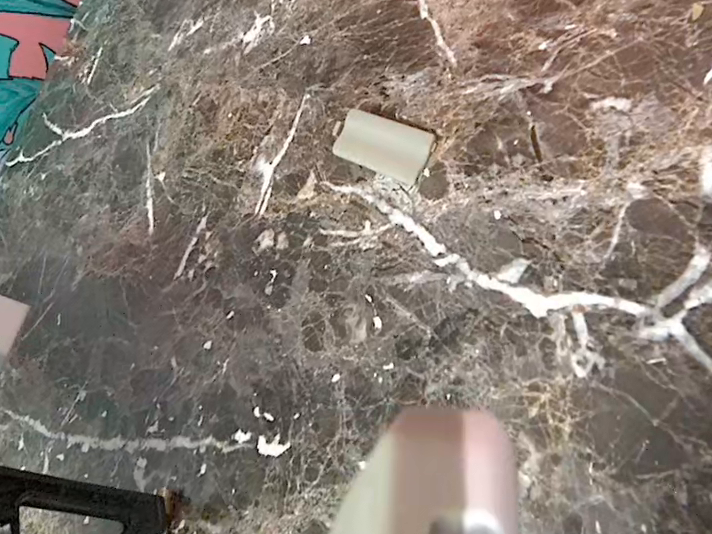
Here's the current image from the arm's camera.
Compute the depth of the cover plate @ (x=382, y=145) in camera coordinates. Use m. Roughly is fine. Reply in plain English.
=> From the lens, the cover plate @ (x=382, y=145) is about 0.31 m away.
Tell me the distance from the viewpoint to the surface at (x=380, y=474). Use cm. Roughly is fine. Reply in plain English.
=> The surface at (x=380, y=474) sits 8 cm from the camera.
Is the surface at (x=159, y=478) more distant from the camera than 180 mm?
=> Yes
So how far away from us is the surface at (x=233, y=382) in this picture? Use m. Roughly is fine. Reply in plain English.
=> The z-distance from the camera to the surface at (x=233, y=382) is 0.34 m.
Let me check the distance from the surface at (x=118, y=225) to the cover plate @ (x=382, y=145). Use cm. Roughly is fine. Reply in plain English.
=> The real-world distance between the surface at (x=118, y=225) and the cover plate @ (x=382, y=145) is approximately 25 cm.
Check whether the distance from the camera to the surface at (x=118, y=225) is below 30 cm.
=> No
